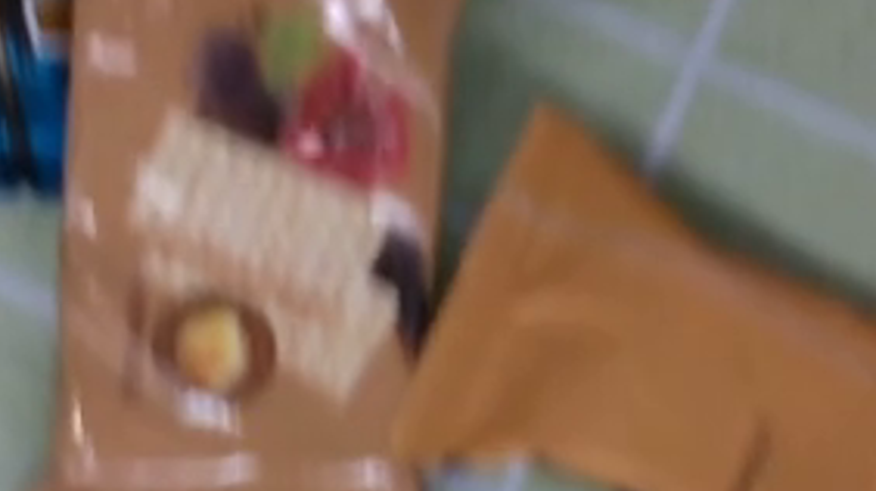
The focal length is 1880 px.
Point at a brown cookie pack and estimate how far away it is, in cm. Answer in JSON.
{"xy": [256, 237], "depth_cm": 26.2}
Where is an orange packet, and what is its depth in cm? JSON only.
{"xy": [706, 411], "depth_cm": 26.6}
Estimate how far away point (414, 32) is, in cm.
26.1
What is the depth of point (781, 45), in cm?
29.6
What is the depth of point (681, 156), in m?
0.292
